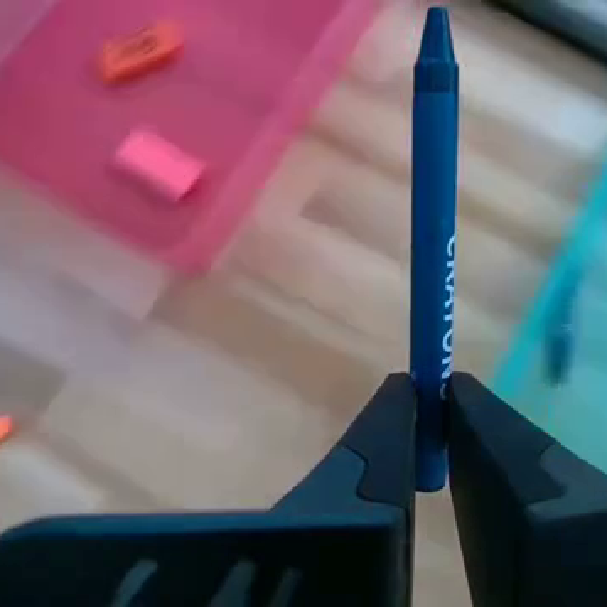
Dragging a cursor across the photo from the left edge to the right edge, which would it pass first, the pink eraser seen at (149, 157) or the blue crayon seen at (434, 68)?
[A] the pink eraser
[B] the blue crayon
A

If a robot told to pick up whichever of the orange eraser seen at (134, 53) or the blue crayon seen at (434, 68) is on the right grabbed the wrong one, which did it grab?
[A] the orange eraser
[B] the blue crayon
A

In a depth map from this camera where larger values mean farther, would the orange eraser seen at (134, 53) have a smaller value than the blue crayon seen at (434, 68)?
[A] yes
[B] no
B

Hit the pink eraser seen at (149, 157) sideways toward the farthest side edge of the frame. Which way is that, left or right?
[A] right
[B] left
A

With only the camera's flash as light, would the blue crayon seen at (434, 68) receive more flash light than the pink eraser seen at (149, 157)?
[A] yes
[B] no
A

